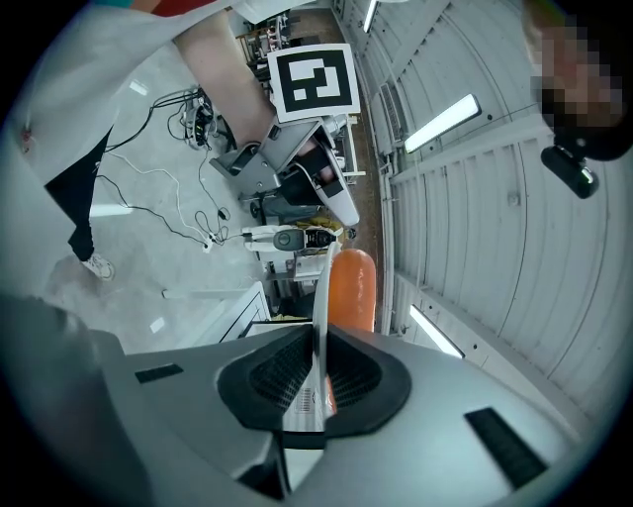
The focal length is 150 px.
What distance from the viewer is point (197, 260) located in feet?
3.897

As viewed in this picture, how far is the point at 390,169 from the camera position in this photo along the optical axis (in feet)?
7.868

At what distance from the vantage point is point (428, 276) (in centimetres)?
214.1

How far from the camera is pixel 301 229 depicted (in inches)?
82.71

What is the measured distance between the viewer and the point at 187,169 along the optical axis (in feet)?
3.465

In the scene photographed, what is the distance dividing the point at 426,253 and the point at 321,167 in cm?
272.4

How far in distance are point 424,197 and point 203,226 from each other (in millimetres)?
3031

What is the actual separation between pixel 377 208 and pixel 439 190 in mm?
1370

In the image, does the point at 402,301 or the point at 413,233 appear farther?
the point at 402,301

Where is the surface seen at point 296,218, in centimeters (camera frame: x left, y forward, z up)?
(36.8, 264.1, 59.1)

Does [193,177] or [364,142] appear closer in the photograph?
[193,177]

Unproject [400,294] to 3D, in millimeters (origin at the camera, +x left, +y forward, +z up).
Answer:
(-1946, 3160, -1013)

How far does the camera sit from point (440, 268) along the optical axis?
1856mm

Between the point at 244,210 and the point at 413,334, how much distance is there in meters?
4.048

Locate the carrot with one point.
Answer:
(353, 288)

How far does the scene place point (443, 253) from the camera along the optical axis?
5.834 feet

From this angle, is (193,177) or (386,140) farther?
(386,140)

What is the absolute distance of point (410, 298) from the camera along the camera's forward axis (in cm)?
270.3
